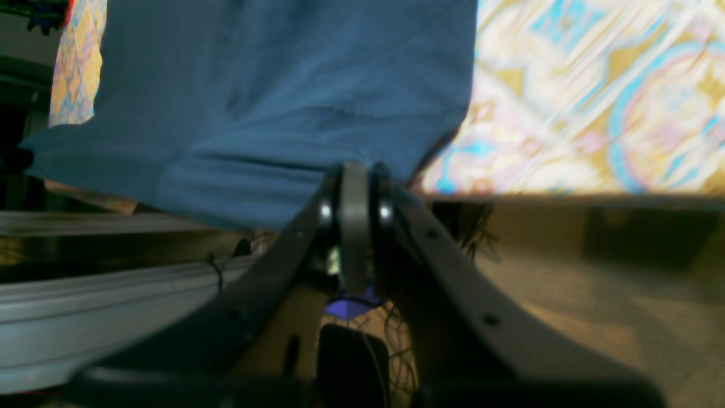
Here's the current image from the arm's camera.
Along the viewing direction, how far away is the spot at (679, 189)? Answer: 14 cm
Along the viewing direction, how far away is the spot at (9, 55)? Answer: 159 cm
Along the viewing direction, how far away is the spot at (77, 17)? Answer: 63 cm
Along the viewing direction, how far away is the spot at (74, 62)? Answer: 62 cm
Along the viewing direction, how far away is the spot at (90, 240)? Answer: 84 cm
Along the viewing direction, how far away is the spot at (575, 81)? Answer: 16 cm
